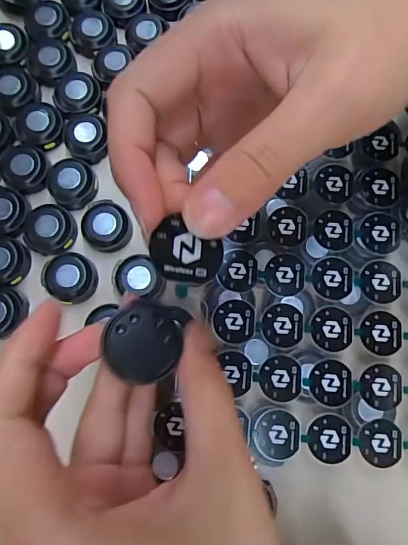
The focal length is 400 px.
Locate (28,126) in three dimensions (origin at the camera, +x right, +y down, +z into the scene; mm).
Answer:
(-110, -91, 248)

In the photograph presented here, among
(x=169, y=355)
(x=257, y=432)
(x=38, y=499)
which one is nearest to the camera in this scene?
(x=38, y=499)

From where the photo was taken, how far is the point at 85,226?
239 mm

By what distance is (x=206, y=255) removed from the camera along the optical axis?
0.130m

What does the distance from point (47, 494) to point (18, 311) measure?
15.0cm

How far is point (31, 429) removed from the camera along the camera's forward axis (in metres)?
0.115

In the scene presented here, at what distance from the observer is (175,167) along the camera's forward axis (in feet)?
0.468

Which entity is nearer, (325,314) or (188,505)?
(188,505)

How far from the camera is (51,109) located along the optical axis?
25.3 cm

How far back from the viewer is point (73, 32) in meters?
0.265

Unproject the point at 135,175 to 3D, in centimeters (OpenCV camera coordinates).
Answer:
(-2.1, -3.0, 12.2)

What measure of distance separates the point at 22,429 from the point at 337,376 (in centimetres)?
16.3

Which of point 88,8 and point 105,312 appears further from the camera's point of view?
point 88,8

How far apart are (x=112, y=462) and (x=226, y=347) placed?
0.312 ft

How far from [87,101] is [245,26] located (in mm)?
159

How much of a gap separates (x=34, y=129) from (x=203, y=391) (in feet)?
0.658

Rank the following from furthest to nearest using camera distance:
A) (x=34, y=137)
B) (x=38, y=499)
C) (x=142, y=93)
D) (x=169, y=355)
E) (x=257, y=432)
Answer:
(x=34, y=137) → (x=257, y=432) → (x=169, y=355) → (x=142, y=93) → (x=38, y=499)

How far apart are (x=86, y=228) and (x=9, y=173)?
2.38 inches

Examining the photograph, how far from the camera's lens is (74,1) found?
268mm

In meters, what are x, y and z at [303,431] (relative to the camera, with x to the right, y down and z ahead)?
(0.053, 0.085, 0.212)

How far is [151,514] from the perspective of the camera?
0.112m

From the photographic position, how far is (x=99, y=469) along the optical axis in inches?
5.38
